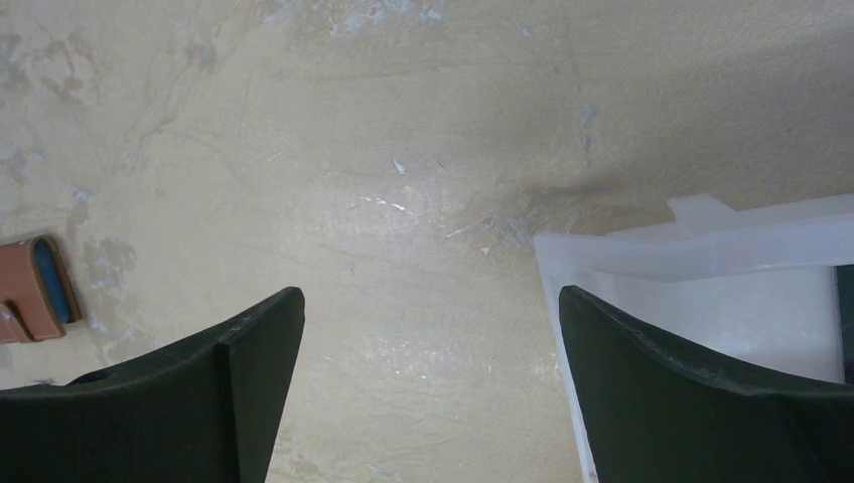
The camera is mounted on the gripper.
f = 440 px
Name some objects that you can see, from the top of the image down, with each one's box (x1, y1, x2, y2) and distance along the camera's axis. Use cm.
1. white plastic bin: [534, 194, 854, 483], 17.0 cm
2. brown leather wallet: [0, 235, 82, 342], 32.1 cm

